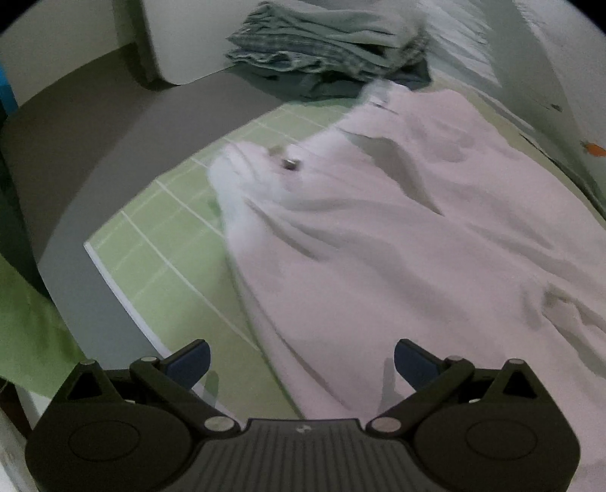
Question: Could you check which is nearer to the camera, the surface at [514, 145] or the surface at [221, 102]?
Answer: surface at [221, 102]

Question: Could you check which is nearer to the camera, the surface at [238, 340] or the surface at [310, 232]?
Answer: surface at [238, 340]

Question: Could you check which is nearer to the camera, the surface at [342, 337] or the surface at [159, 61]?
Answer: surface at [342, 337]

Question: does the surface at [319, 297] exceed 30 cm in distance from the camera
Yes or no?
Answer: no

